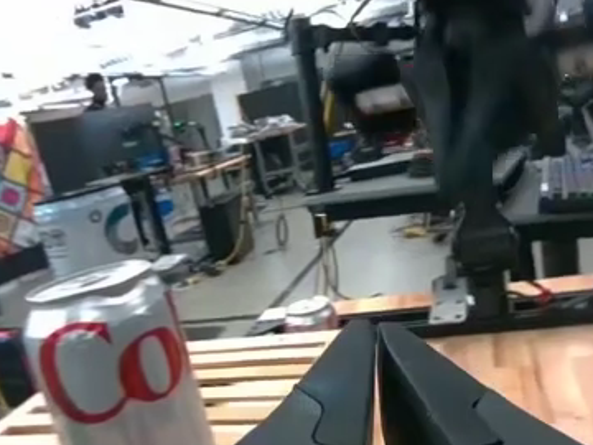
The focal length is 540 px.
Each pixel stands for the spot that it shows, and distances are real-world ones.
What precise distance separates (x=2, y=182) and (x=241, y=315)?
3329mm

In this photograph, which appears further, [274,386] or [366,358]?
[274,386]

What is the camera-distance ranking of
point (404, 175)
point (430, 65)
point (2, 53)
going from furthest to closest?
point (2, 53) > point (404, 175) > point (430, 65)

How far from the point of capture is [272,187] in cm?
593.0

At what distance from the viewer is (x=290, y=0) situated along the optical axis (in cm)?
519.4

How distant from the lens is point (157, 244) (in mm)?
4993

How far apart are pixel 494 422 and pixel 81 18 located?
598.6 cm

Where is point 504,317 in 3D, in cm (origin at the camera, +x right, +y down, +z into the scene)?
(28.9, 13.1, 71.8)

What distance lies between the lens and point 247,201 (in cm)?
525.2

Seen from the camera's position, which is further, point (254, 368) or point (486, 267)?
point (486, 267)

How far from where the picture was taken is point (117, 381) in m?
0.220

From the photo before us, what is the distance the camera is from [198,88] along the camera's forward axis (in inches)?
216.93

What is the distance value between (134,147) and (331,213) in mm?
3465

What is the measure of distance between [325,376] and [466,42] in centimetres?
25.0

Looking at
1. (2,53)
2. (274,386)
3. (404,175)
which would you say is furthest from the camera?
(2,53)

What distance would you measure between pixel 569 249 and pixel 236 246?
3.970 m

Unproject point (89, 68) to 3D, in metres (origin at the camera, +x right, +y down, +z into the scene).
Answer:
(-2.021, -1.506, 5.423)

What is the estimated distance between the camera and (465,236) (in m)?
0.691

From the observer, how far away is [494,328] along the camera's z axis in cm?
71.8

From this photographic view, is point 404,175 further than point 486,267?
Yes

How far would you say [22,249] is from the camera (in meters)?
5.428

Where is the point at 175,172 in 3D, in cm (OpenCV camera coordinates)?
(-109.2, -45.1, 495.0)

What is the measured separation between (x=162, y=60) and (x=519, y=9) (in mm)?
5579
